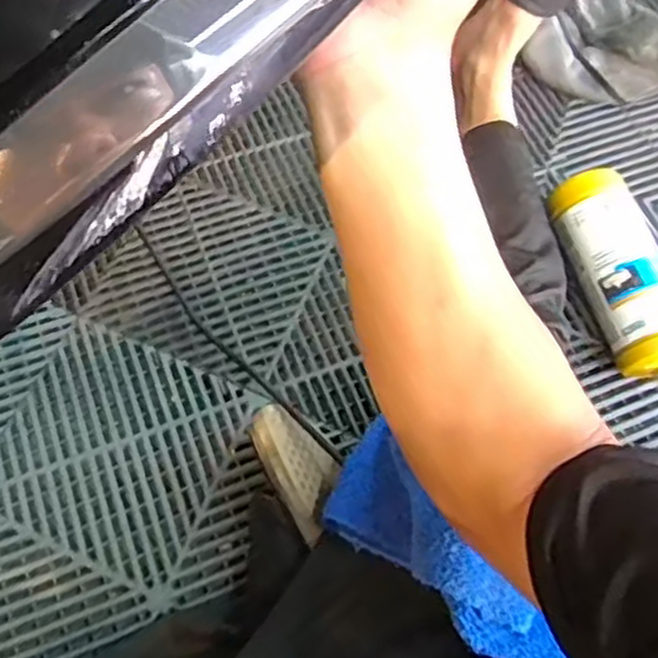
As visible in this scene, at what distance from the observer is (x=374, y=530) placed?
22.41 inches

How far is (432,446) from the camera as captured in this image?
1.231 feet

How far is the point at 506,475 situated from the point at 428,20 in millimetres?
210

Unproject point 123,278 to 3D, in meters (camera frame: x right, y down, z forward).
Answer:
(-0.215, -0.053, 0.773)

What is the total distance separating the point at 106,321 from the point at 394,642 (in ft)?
1.329

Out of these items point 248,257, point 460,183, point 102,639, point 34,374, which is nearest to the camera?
point 460,183

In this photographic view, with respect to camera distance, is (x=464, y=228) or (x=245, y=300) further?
(x=245, y=300)

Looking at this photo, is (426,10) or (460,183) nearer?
(426,10)

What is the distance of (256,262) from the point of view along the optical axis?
2.629ft

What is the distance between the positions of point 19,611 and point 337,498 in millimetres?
292

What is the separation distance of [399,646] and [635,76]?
742mm

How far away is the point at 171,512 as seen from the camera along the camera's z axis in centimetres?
68.7

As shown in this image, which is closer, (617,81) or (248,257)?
(248,257)

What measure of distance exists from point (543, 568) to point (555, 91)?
2.400ft

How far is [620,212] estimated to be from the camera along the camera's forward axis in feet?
2.545

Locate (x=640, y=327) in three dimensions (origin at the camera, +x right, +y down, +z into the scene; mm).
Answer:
(289, -4, 736)

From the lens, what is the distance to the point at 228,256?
0.802m

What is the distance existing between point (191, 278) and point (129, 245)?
0.256 ft

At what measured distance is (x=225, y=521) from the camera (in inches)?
27.19

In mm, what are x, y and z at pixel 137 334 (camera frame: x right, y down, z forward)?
(-192, 4, 749)

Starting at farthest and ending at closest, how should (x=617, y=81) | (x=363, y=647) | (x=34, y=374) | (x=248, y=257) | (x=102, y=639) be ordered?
1. (x=617, y=81)
2. (x=248, y=257)
3. (x=34, y=374)
4. (x=102, y=639)
5. (x=363, y=647)

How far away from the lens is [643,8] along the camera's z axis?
3.241 ft

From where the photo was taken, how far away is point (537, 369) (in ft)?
1.181
